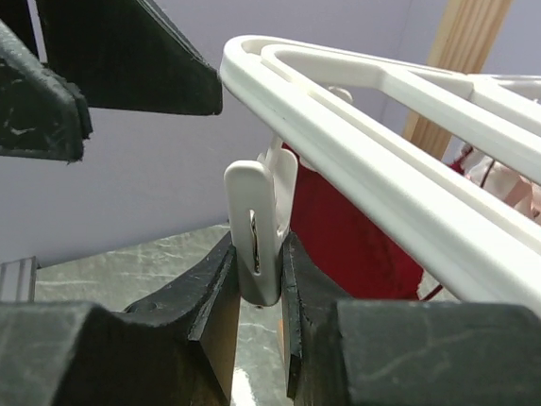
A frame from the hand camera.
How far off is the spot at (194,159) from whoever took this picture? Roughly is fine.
Maybe 67 centimetres.
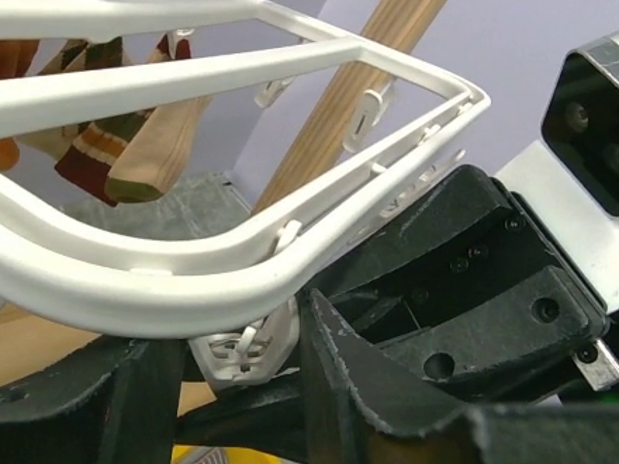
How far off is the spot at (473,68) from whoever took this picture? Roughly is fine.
Maybe 81 centimetres.
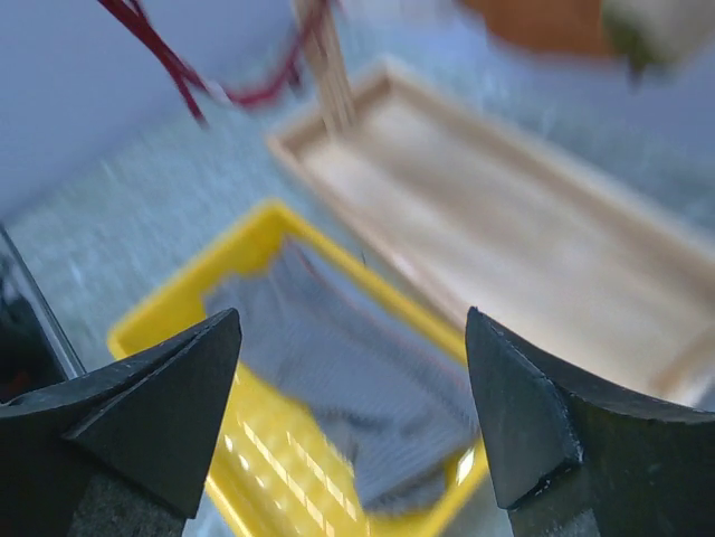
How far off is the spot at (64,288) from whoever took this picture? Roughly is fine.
Maybe 58 centimetres.
